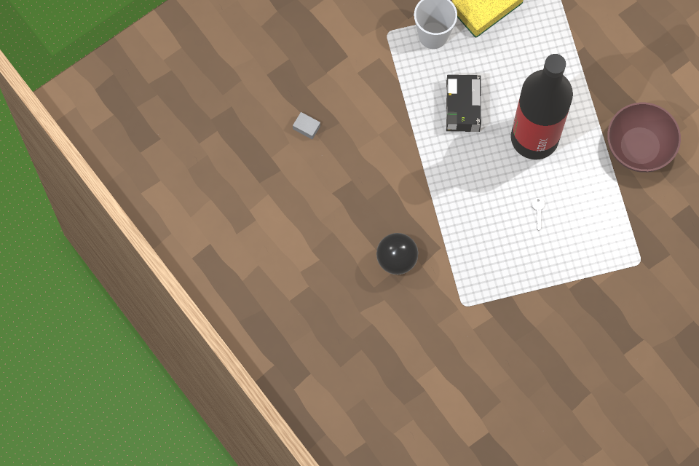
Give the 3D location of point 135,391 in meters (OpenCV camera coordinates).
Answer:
(-0.397, 0.294, 3.694)

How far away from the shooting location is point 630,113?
3.09m

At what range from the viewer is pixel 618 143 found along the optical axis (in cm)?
309.5

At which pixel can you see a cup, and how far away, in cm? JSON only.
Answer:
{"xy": [435, 22], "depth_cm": 315.6}

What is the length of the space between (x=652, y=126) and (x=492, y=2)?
318 millimetres

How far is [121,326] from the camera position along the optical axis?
373.1cm

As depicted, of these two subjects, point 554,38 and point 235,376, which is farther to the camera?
point 554,38

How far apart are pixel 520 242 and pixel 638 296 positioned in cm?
19.7

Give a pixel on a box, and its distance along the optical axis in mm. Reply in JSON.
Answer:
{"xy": [463, 103], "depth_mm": 3085}

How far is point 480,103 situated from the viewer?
3085 mm

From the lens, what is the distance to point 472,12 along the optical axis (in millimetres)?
3129

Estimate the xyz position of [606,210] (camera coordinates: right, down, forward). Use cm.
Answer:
(39.6, -3.4, 306.9)

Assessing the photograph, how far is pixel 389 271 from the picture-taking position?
300.1 cm

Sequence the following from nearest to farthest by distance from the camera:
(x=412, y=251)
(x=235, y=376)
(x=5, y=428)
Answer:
1. (x=235, y=376)
2. (x=412, y=251)
3. (x=5, y=428)

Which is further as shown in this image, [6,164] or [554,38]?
[6,164]

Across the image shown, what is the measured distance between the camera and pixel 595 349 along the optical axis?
3.00 m

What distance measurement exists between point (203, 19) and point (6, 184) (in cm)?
81.6

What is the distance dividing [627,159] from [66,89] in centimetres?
88.4

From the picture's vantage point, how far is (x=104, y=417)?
3679 mm
